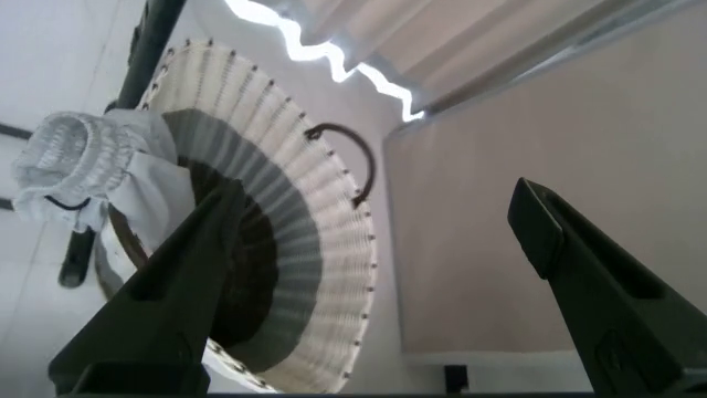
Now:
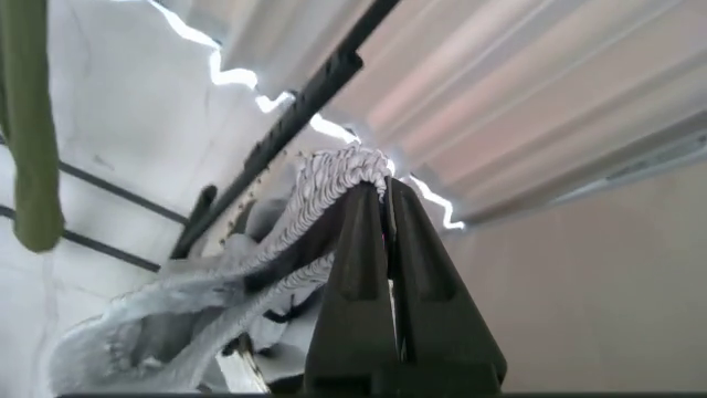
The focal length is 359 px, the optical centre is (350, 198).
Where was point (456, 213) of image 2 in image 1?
[416, 103]
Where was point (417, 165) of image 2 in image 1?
[367, 51]
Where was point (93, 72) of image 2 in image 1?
out of view
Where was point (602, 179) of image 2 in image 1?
[571, 46]
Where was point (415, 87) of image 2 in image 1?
out of view
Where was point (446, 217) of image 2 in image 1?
[406, 108]
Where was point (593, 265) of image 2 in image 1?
[561, 144]
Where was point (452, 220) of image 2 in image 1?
[412, 111]
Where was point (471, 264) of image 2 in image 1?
[434, 157]
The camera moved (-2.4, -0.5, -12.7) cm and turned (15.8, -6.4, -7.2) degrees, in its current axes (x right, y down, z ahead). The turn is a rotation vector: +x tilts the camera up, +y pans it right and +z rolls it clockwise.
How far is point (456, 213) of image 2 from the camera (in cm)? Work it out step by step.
Same point in image 1: (416, 103)
Lens distortion: small
Corrected for the turn = (416, 103) rotated by (-15.8, 6.4, 7.2) degrees = (461, 214)
Shift in x = 461 - 456 = 5 px, too small to triangulate
Depth ~ 167.1 cm
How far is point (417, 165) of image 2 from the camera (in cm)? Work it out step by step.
Same point in image 1: (367, 51)
Lens distortion: small
Corrected for the turn = (367, 51) rotated by (-15.8, 6.4, 7.2) degrees = (417, 161)
Shift in y = 161 - 165 = -4 px, too small to triangulate
Depth ~ 145.7 cm
